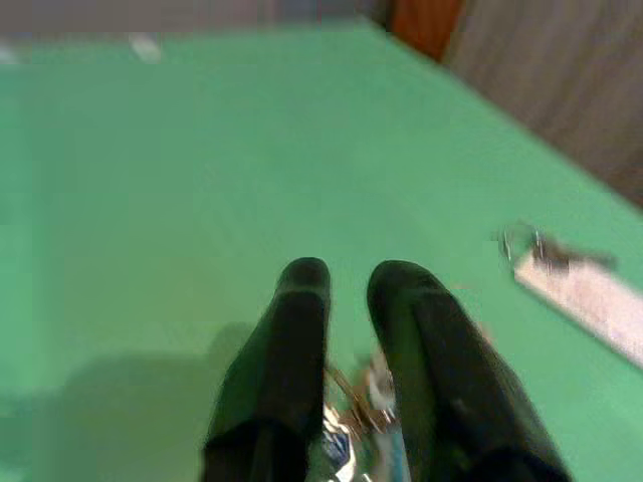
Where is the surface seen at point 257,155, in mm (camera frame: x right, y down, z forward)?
(-43, -57, 269)

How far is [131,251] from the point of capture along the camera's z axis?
20.0 cm

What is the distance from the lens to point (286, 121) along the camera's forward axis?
0.994 ft

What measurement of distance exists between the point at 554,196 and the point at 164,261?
0.852 feet

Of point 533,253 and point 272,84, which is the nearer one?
point 533,253

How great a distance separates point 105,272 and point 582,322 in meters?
0.24

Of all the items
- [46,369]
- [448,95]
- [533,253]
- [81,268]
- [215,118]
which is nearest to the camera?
[46,369]

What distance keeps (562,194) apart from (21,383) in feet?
1.07

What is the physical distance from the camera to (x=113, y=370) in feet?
0.52

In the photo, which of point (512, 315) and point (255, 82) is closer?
point (512, 315)

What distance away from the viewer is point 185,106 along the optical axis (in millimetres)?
297

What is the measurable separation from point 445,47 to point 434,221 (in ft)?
2.34

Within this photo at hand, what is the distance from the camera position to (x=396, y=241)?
23.2 cm

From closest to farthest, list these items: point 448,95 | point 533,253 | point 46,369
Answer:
point 46,369 < point 533,253 < point 448,95

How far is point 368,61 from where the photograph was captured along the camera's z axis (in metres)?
0.40

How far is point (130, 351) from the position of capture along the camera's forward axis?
16.6 cm

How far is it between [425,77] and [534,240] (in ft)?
0.71

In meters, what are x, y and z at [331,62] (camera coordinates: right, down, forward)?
(0.007, -0.170, 0.387)

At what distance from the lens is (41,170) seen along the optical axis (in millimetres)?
230

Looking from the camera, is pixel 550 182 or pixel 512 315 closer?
pixel 512 315

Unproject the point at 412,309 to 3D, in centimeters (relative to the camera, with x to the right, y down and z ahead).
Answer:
(1.7, 1.3, 7.6)

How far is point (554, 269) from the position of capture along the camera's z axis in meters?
0.23

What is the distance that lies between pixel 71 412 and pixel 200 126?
0.20 metres
